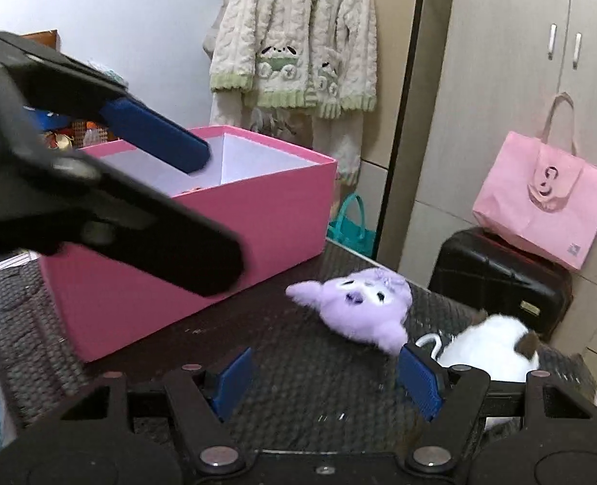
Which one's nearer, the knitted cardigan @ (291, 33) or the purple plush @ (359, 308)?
purple plush

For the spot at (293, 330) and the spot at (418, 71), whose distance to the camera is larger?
spot at (418, 71)

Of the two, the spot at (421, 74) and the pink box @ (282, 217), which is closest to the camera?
pink box @ (282, 217)

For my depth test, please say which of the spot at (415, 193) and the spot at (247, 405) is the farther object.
spot at (415, 193)

